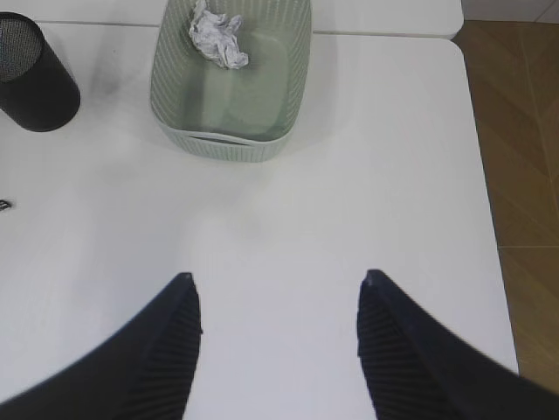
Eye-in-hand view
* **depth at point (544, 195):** 49 inches.
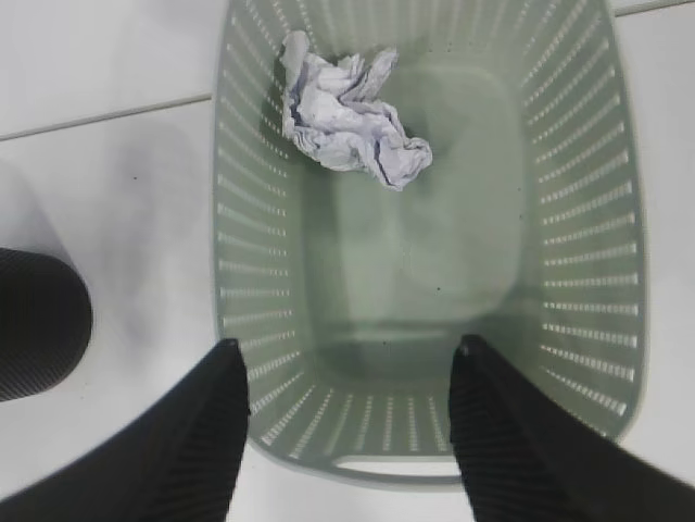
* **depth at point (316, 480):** 11 inches.
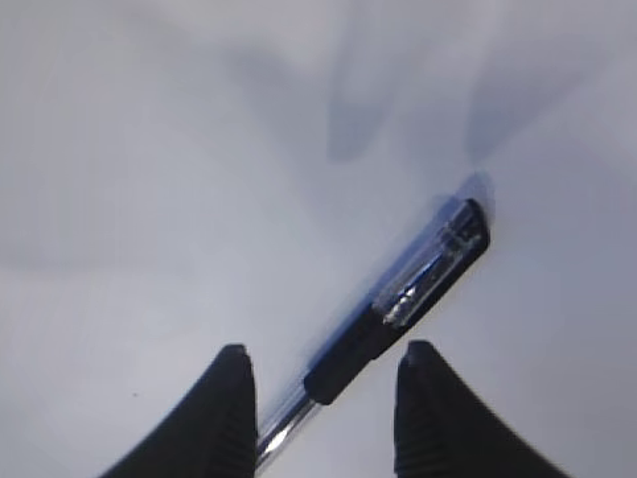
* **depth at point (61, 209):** 7 inches.
